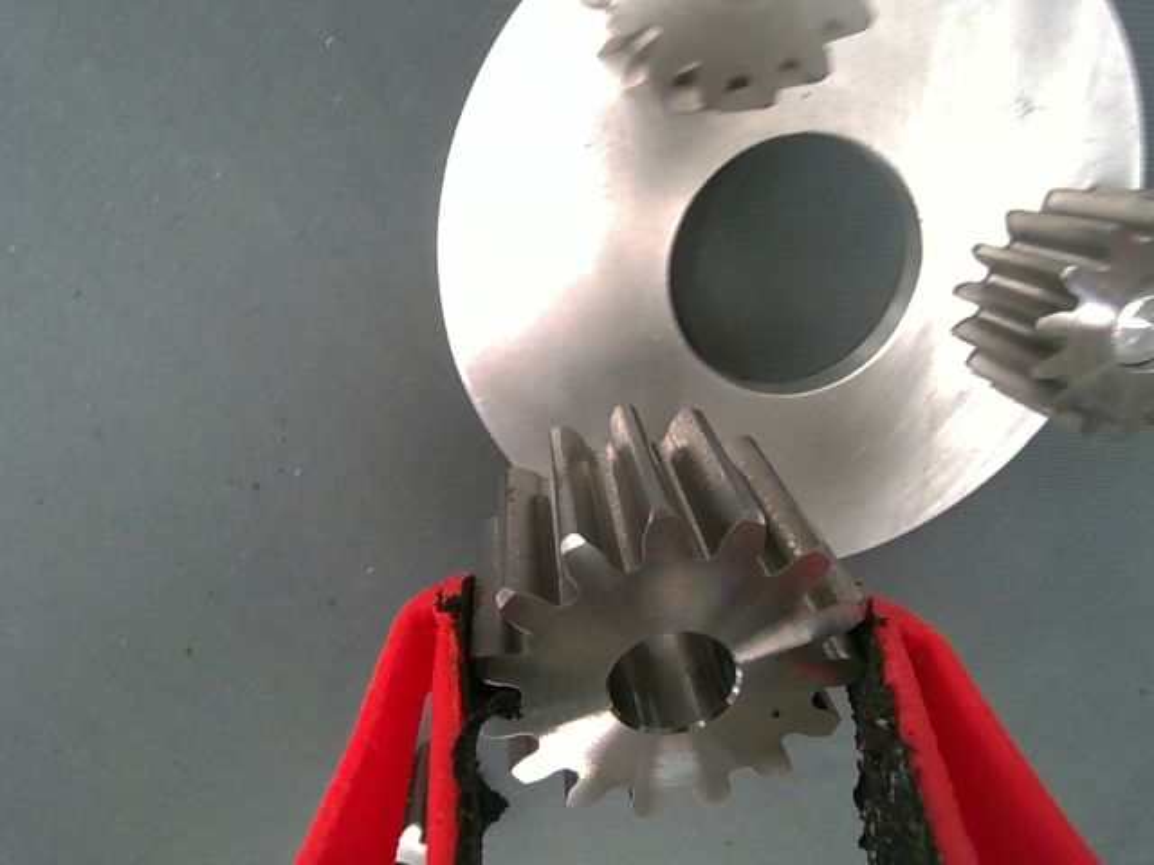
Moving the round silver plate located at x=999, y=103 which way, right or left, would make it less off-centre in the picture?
Left.
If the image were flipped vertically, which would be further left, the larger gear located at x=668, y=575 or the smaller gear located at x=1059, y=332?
The larger gear.
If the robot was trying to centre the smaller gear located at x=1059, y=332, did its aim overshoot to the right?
No.
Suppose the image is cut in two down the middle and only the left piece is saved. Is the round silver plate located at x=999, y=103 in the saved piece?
No.
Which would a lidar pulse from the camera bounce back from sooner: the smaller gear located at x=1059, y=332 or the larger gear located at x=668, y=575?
The larger gear.
